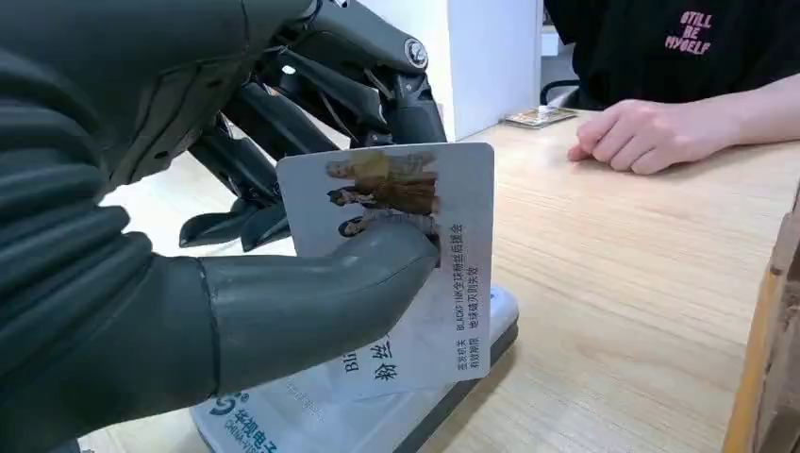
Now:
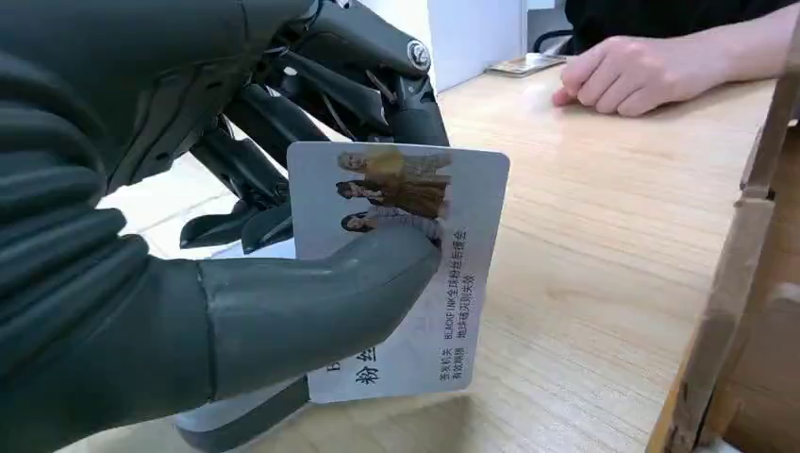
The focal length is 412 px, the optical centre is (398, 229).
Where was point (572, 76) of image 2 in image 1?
[588, 134]
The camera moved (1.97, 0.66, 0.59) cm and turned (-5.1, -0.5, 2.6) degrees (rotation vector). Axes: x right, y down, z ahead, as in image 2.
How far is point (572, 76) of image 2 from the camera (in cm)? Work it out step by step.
In image 1: (588, 134)
Lens distortion: small
With the camera's turn undone = (588, 134) rotated by (5.1, 0.5, -2.6) degrees = (592, 85)
Disparity in x = 592 - 572 = 20 px
Pixels from centre = 592 - 398 = 194 px
Depth = (focal length * move right - pixels from centre * move ahead) / disparity = (412 * 1.97 - 194 * 0.59) / 20 = (811.64 - 114.46) / 20 = 697.18 / 20 = 34.9 cm
